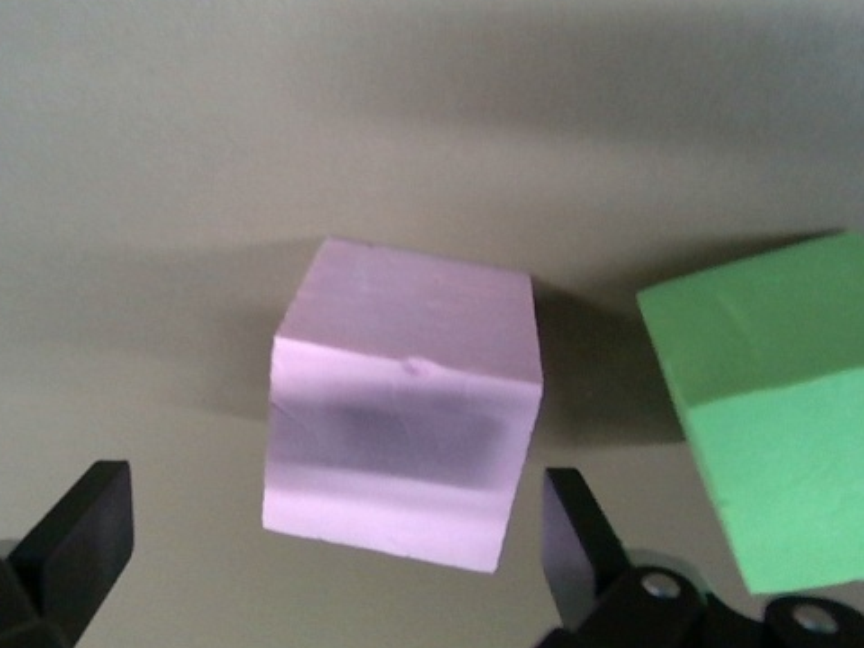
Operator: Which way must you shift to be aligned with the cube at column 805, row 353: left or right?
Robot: right
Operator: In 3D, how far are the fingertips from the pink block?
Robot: 39 millimetres
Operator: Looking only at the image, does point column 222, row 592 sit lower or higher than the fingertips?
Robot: lower
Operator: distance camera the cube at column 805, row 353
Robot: 155 millimetres
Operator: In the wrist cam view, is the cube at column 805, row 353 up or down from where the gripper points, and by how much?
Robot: 38 millimetres up
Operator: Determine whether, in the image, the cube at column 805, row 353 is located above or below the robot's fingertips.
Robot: above
